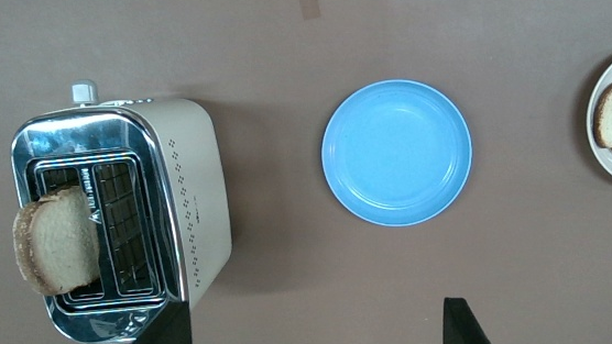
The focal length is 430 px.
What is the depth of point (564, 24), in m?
0.560
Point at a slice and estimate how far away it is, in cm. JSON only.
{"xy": [55, 241], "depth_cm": 40.4}
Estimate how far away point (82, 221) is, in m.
0.436
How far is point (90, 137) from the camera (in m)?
0.409
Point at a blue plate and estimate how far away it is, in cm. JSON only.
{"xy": [395, 147], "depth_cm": 58.1}
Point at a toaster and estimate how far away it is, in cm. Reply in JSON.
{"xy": [143, 158], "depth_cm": 41.4}
